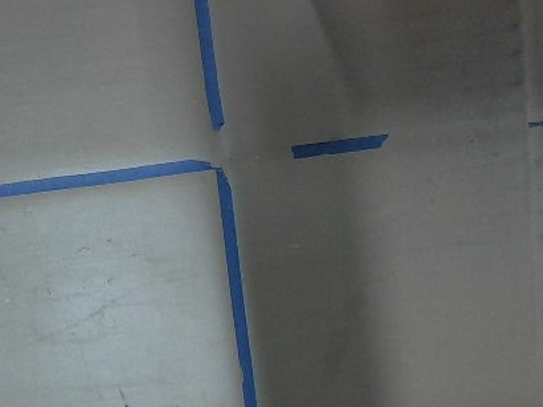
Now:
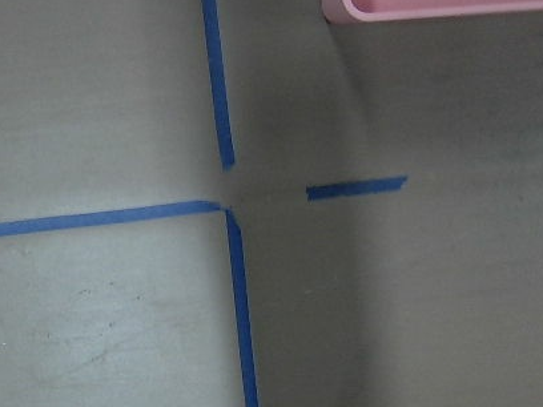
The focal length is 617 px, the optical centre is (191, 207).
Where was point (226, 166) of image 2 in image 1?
[216, 128]
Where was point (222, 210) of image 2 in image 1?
[213, 169]
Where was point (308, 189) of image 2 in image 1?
[293, 148]
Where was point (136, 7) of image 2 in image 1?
out of view
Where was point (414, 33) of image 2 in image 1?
out of view
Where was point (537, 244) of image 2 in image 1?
[512, 198]
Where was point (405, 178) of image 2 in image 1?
[385, 136]
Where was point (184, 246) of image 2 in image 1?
[177, 204]
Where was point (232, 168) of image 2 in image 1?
[221, 129]
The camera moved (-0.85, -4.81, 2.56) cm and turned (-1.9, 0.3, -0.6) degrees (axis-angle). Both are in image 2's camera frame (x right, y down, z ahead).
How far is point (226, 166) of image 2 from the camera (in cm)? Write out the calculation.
Match in image 1: (216, 128)
Lens distortion: small
With the camera's turn undone = (216, 128) rotated by (1.9, -0.3, 0.6) degrees = (214, 107)
Shift in y = 107 - 166 = -59 px
Pixels from centre = 107 - 207 = -100 px
Depth = (focal length * move down - pixels from centre * move ahead) / shift = (617 * (-4.81) - (-100) * 2.56) / (-59) = (-2967.77 - (-256)) / (-59) = -2711.77 / (-59) = 46.0 cm
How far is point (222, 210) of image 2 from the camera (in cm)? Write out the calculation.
Match in image 1: (213, 169)
Lens distortion: small
With the camera's turn undone = (213, 169) rotated by (1.9, -0.3, 0.6) degrees = (210, 149)
Shift in y = 149 - 210 = -61 px
Pixels from centre = 149 - 207 = -58 px
Depth = (focal length * move down - pixels from centre * move ahead) / shift = (617 * (-4.81) - (-58) * 2.56) / (-61) = (-2967.77 - (-148.48)) / (-61) = -2819.29 / (-61) = 46.2 cm
